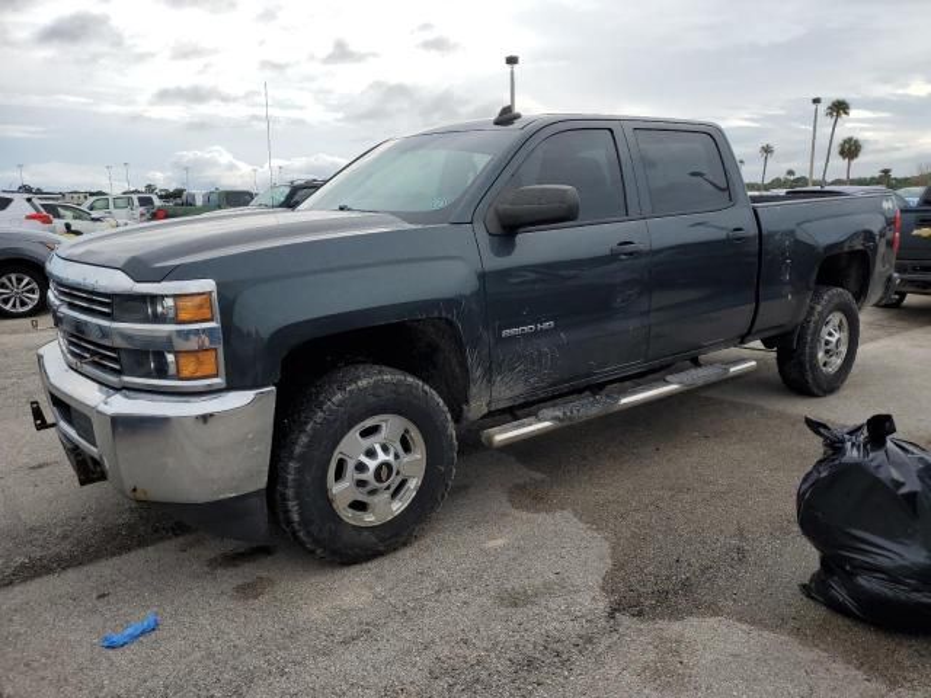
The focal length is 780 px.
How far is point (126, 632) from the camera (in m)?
2.824
